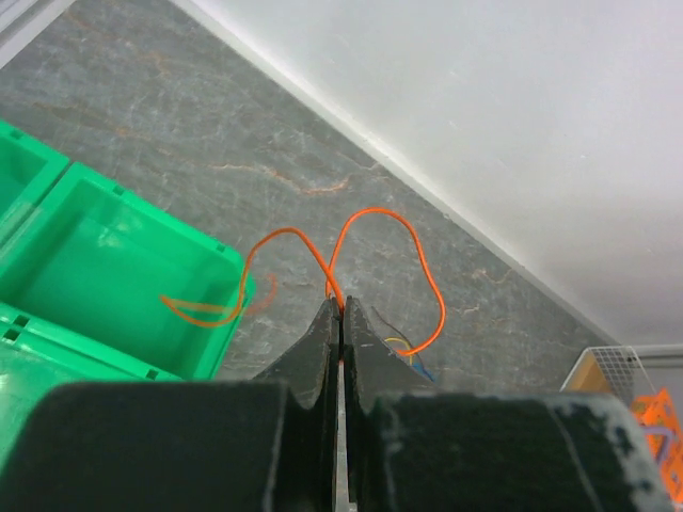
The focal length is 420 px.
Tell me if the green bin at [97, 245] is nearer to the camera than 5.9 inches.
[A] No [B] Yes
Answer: A
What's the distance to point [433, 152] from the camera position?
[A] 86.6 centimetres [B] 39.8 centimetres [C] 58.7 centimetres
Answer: C
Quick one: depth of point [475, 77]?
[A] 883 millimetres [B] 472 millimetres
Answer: B
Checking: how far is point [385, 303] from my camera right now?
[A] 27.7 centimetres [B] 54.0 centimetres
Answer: B
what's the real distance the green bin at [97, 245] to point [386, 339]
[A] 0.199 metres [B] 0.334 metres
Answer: B
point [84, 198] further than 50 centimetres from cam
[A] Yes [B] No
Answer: B
